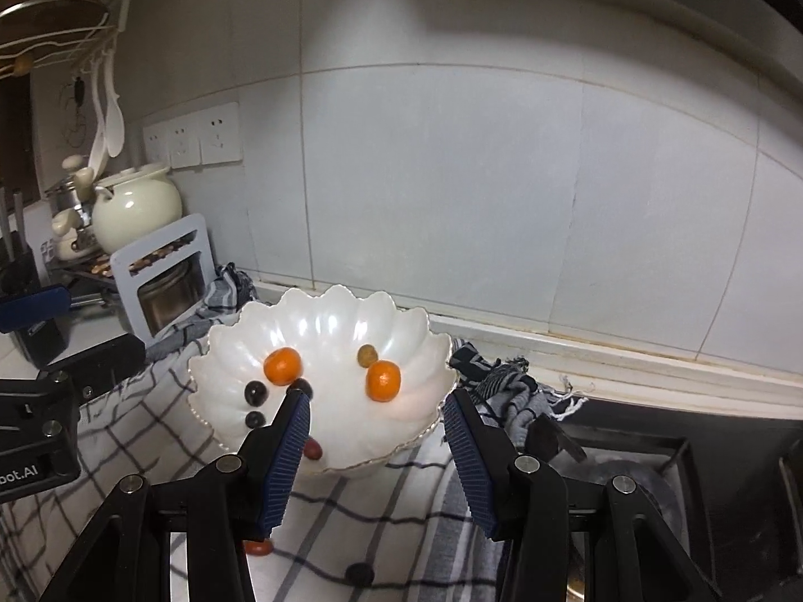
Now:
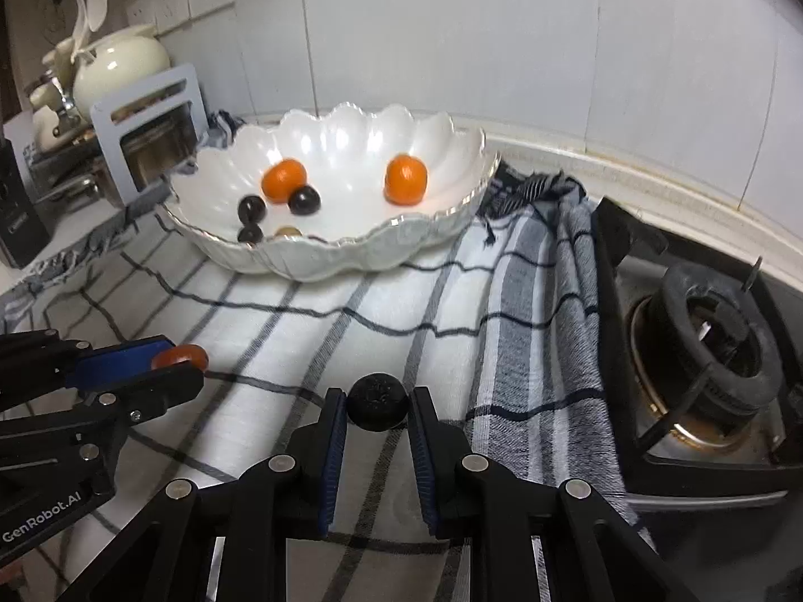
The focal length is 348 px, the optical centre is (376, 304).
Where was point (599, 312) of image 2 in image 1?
hidden
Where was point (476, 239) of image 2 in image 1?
[436, 438]
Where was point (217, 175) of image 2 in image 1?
[227, 356]
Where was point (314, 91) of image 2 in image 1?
[311, 264]
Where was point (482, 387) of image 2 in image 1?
[418, 567]
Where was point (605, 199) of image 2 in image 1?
[542, 415]
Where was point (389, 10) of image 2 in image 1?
[380, 200]
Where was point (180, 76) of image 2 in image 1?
[192, 227]
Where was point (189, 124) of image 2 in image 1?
[198, 268]
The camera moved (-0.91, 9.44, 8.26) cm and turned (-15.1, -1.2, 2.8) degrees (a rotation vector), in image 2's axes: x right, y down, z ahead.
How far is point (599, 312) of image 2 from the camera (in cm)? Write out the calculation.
Same point in image 1: hidden, so can't triangulate
Estimated depth ≈ 16.3 cm
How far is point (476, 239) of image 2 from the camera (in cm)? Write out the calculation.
Same point in image 1: (436, 438)
Lens distortion: too large to triangulate
Estimated depth ≈ 27.5 cm
